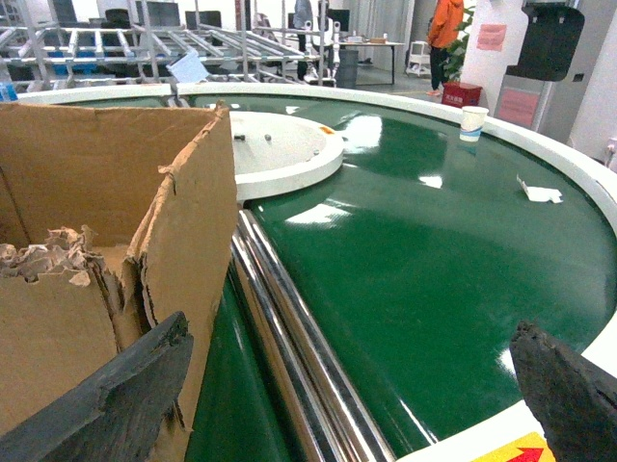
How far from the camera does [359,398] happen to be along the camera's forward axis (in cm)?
34.6

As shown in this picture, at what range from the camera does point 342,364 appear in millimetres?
382

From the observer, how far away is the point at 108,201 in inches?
19.08

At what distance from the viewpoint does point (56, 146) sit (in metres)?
0.447

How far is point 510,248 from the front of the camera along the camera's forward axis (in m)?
0.610

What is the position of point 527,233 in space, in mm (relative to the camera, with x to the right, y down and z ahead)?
(368, -10, 663)

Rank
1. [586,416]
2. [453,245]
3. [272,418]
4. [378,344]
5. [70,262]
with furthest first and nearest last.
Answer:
[453,245] > [378,344] > [272,418] > [70,262] > [586,416]

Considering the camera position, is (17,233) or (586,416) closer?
(586,416)

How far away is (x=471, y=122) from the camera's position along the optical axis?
3.583 feet

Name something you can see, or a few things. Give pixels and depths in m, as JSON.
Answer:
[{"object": "paper cup", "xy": [472, 124], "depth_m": 1.093}, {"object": "box", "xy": [184, 222], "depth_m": 0.258}]

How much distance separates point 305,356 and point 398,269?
0.214m

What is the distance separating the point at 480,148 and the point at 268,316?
85.5cm

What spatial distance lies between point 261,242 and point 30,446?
520 mm

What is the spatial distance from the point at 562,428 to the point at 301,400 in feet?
0.941

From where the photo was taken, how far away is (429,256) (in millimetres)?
574

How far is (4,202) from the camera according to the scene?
1.558 ft

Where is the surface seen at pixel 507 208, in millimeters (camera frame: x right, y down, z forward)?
(373, -60, 744)

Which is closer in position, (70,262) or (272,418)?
(70,262)
